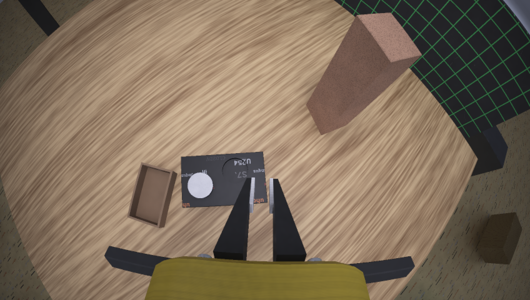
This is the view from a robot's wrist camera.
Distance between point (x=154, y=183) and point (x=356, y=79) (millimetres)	259
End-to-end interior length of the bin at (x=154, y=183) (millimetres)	65
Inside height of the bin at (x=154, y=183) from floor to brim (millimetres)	18
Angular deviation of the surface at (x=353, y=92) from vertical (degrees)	0
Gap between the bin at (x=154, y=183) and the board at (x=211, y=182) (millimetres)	7
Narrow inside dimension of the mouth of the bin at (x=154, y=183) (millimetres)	39
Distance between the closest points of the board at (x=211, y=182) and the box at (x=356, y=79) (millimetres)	84
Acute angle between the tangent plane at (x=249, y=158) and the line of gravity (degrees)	90
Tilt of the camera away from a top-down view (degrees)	16
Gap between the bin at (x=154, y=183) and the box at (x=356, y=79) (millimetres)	195
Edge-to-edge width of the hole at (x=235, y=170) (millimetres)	32
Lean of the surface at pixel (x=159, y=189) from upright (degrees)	90
